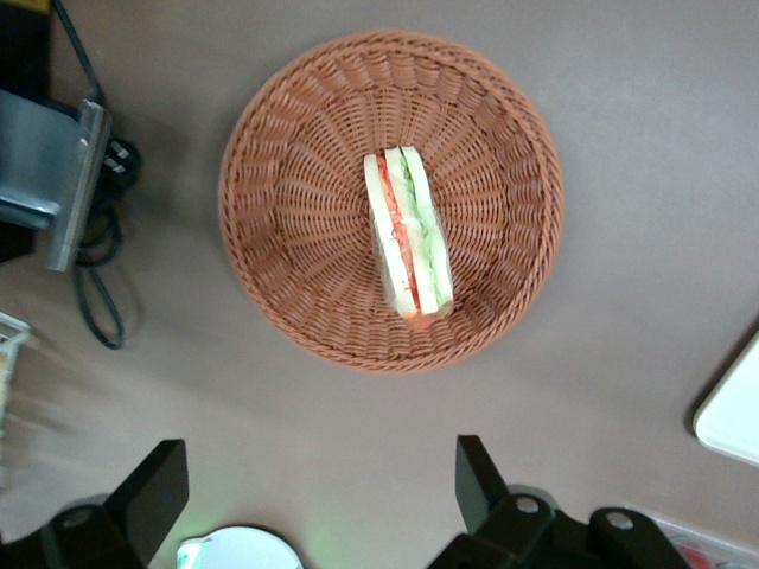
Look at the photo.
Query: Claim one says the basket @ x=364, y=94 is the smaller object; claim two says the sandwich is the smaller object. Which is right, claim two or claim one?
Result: claim two
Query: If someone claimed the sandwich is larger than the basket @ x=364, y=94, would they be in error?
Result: yes
